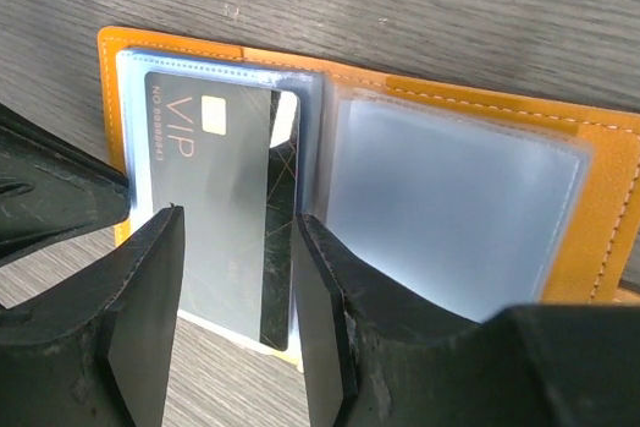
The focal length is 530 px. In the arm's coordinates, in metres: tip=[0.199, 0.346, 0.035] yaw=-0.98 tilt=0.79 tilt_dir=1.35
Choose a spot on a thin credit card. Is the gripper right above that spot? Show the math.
Thin credit card: pixel (220, 125)
Where the gripper would land: (254, 211)
Offset right in the picture ≈ -0.011 m
Offset up in the picture ≈ 0.025 m
Picture right, in the arm's axes = (cos(yaw), sin(yaw)) = (cos(-0.98), sin(-0.98)) = (0.557, -0.830)
Picture up, in the arm's axes = (-sin(yaw), cos(yaw)) = (0.830, 0.557)
Move = offset right × picture right + offset up × picture up = -0.011 × (0.557, -0.830) + 0.025 × (0.830, 0.557) = (0.015, 0.023) m
Target = tip + move = (0.199, 0.346) + (0.015, 0.023) = (0.214, 0.369) m
Distance to move = √(0.015² + 0.023²) = 0.027 m
Lined up (within 0.02 m)? 0.027 ≥ 0.02, so no
